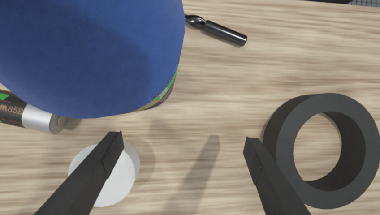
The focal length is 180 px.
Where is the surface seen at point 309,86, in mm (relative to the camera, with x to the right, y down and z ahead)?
(129, -23, 190)

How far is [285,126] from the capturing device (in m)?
0.161

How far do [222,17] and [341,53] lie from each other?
13.9 cm

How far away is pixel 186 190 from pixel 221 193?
0.118ft

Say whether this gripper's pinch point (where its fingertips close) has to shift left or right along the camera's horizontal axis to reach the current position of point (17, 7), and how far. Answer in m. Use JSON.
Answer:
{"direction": "left", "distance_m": 0.018}

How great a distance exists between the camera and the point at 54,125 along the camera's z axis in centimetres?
14.4

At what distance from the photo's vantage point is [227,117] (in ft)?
0.590

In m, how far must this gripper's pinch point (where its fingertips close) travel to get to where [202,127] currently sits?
0.050

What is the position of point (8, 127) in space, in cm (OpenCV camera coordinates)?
(-16.0, 1.7, 15.6)

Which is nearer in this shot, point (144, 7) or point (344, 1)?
point (144, 7)

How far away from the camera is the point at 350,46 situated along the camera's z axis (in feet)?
0.641

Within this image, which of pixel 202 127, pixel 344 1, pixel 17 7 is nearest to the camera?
pixel 17 7

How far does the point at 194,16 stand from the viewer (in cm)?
16.7

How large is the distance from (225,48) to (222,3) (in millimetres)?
45

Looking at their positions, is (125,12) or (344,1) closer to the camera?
(125,12)

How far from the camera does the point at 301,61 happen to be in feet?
0.619

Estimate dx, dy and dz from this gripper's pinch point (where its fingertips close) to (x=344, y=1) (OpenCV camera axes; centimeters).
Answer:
(66.2, -47.7, 62.4)

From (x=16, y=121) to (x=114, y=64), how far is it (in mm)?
153

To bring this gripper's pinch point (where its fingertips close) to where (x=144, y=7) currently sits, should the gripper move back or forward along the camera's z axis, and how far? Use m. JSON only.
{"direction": "back", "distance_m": 0.094}

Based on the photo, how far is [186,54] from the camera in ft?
0.572

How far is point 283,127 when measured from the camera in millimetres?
161

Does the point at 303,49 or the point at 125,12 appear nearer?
the point at 125,12

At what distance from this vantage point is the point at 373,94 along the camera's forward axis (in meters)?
0.199

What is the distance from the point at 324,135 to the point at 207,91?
138mm

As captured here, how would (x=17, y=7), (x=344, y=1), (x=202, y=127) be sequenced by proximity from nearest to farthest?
(x=17, y=7), (x=202, y=127), (x=344, y=1)

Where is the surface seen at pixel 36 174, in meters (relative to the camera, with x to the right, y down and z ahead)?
(-0.138, 0.060, 0.159)

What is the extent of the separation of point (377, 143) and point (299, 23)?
142mm
